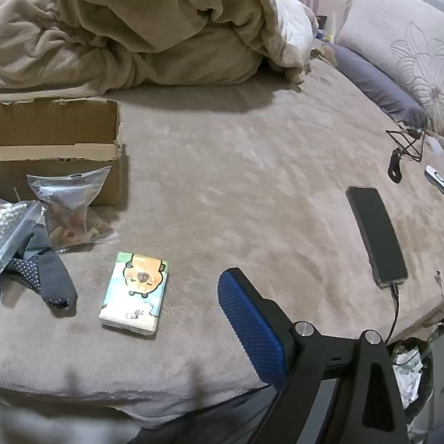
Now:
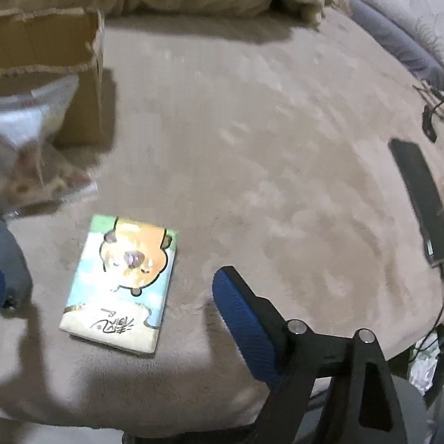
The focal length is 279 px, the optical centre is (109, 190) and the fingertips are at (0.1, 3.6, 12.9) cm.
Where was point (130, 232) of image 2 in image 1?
[140, 262]
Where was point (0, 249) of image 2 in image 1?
[58, 272]
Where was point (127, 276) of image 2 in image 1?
[139, 287]
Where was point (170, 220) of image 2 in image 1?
[164, 255]
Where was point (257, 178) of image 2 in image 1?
[224, 227]
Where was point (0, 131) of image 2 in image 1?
[61, 198]
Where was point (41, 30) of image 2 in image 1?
[73, 112]
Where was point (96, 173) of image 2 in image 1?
[117, 225]
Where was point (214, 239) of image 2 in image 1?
[191, 267]
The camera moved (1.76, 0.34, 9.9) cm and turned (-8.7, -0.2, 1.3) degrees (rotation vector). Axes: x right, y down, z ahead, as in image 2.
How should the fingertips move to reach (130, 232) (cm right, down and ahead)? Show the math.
Same point in image 1: (140, 262)
Lens distortion: too large to triangulate
Depth ≈ 13.8 cm
Right of the camera = (x − centre x) × depth ÷ focal length = (130 − 109) × 13.8 ÷ 279 = 1.0 cm
Down from the camera = (y − centre y) × depth ÷ focal length = (232 − 190) × 13.8 ÷ 279 = 2.1 cm
From the fingertips = (right, down, depth) − fingertips = (1.0, 2.1, 13.8) − (0.1, 3.6, 12.9) = (0.9, -1.5, 0.9) cm
Would closing now pinch that exact spot? maybe
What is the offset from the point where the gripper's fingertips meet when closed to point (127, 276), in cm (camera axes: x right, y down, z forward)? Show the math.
Same point in image 1: (139, 287)
Lens distortion: too large to triangulate
Depth ≈ 12.7 cm
Right of the camera = (x − centre x) × depth ÷ focal length = (127 − 109) × 12.7 ÷ 279 = 0.8 cm
Down from the camera = (y − centre y) × depth ÷ focal length = (276 − 190) × 12.7 ÷ 279 = 3.9 cm
From the fingertips = (right, down, depth) − fingertips = (0.8, 3.9, 12.7) − (0.1, 3.6, 12.9) = (0.7, 0.3, -0.2) cm
Would closing now pinch that exact spot? yes
